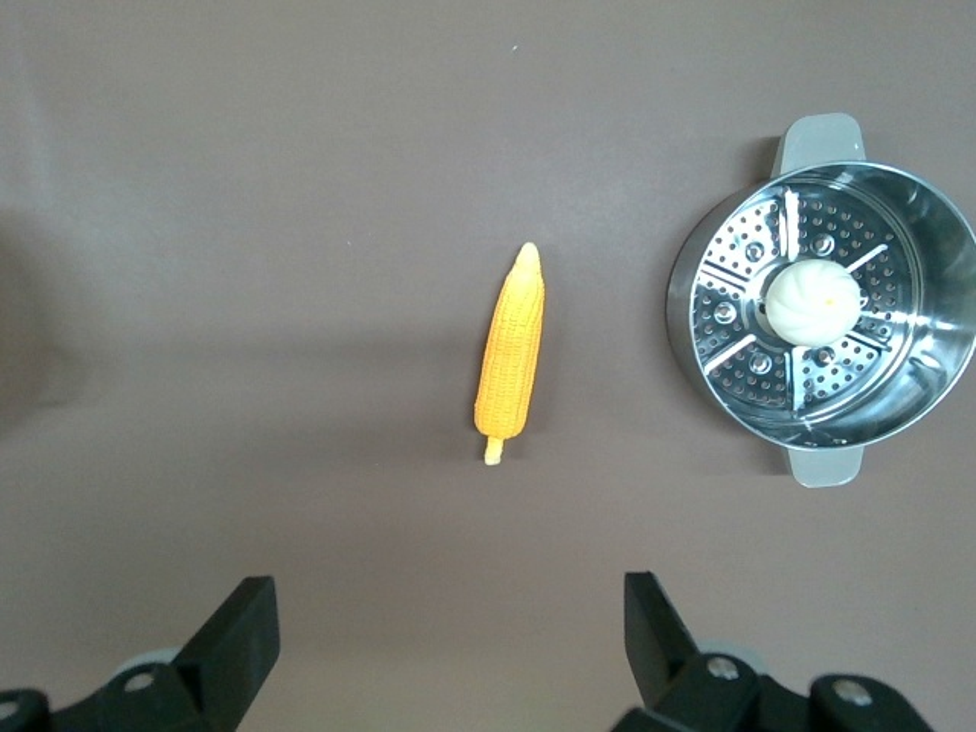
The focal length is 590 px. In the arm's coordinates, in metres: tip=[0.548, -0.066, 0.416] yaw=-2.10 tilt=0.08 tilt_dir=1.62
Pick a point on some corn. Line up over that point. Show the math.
Corn: pixel (507, 369)
Going straight down, the gripper lands at: (502, 369)
Offset right in the picture ≈ 0.004 m
Offset up in the picture ≈ 0.000 m
Picture right, in the arm's axes = (cos(yaw), sin(yaw)) = (cos(-2.10), sin(-2.10)) = (-0.505, -0.863)
Picture up, in the arm's axes = (-sin(yaw), cos(yaw)) = (0.863, -0.505)
Move = offset right × picture right + offset up × picture up = 0.004 × (-0.505, -0.863) + 0.000 × (0.863, -0.505) = (-0.002, -0.003) m
Target = tip + move = (0.548, -0.066) + (-0.002, -0.003) = (0.546, -0.069) m
Distance to move = √((-0.002)² + (-0.003)²) = 0.004 m
Lined up to begin with (within 0.02 m)? 0.004 < 0.02, so yes
